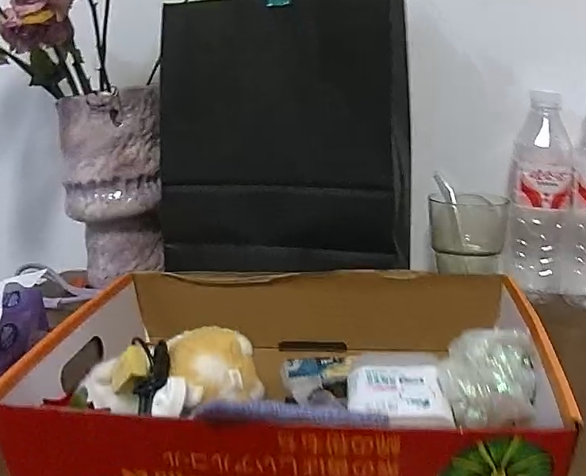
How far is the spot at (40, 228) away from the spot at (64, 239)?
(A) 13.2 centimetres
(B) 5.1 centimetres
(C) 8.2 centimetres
B
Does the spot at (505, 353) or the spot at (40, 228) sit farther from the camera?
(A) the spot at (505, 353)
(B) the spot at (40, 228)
B
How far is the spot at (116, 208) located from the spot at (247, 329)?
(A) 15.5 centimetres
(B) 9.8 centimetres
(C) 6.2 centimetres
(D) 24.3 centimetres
D
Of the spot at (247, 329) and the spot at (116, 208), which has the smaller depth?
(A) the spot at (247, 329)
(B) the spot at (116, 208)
A
